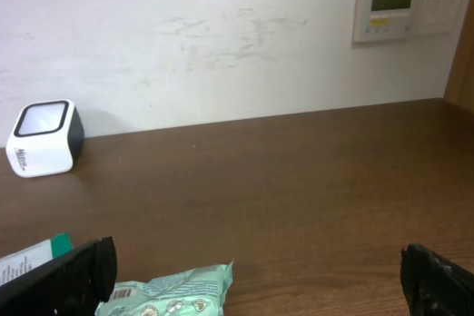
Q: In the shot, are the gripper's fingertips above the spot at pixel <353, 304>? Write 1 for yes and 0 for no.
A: 1.
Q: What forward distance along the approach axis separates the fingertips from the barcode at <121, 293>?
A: Something like 10.1 cm.
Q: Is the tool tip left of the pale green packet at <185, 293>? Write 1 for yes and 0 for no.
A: 0
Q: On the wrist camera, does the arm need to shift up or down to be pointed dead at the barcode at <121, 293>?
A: It has to go down to point at the barcode at <121, 293>.
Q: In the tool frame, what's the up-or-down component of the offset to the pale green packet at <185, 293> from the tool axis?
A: A correction of 12.0 cm down.
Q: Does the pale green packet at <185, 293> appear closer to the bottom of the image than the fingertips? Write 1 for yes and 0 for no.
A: 1.
